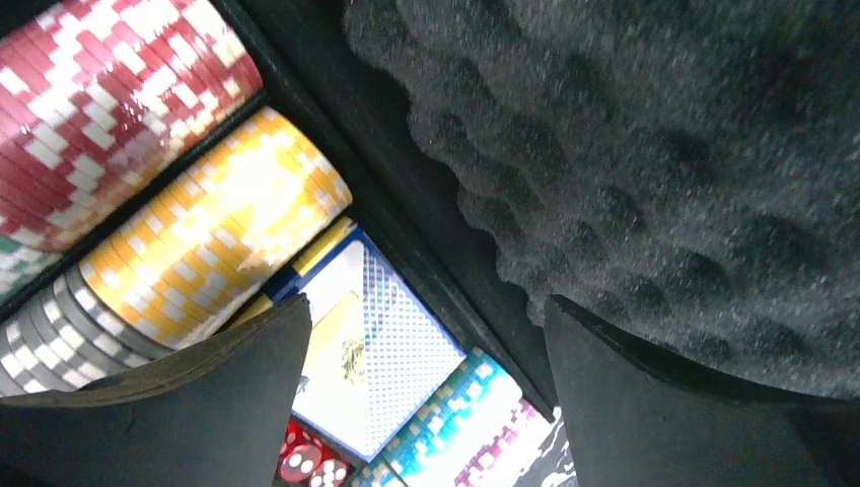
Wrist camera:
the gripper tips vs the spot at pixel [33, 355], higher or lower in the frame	Higher.
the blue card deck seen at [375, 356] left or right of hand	Left.
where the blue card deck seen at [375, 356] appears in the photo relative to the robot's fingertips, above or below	Below.
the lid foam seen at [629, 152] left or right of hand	Right.
